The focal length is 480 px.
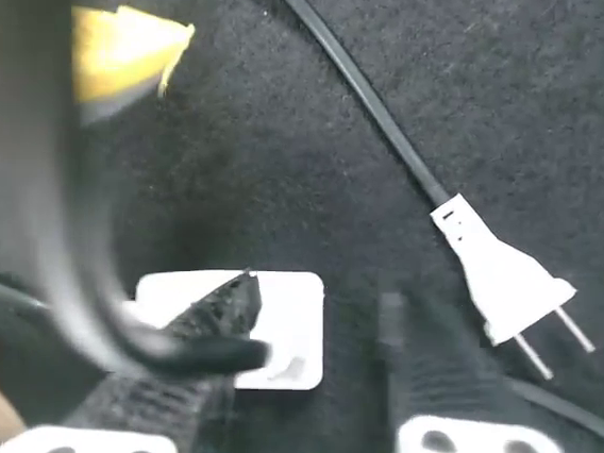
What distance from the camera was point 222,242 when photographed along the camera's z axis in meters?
0.14

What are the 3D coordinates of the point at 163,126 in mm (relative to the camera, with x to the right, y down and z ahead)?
(-42, -30, 144)

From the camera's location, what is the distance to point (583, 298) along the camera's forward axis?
135mm

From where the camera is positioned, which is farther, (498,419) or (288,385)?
(288,385)

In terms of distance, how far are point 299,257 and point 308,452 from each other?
57 mm

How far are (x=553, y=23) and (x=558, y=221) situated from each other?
0.180 feet

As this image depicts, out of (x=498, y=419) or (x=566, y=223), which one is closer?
(x=498, y=419)

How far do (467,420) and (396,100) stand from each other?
89 mm

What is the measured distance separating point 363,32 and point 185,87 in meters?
0.05

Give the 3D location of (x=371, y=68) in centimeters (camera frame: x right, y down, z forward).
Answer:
(2.0, -4.5, 13.8)

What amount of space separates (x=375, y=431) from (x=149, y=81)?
11.3 centimetres

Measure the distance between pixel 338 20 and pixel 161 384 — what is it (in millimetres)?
107

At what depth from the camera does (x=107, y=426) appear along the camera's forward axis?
8.0cm

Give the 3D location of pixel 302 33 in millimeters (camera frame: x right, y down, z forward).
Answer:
(0, -56, 139)

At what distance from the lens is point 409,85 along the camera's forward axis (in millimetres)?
137

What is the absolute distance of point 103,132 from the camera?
0.15 metres

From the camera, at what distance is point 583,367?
0.447 ft

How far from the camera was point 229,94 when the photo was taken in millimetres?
142

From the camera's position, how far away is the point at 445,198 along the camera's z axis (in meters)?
0.14

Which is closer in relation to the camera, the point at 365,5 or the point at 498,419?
the point at 498,419

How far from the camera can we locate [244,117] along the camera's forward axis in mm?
142
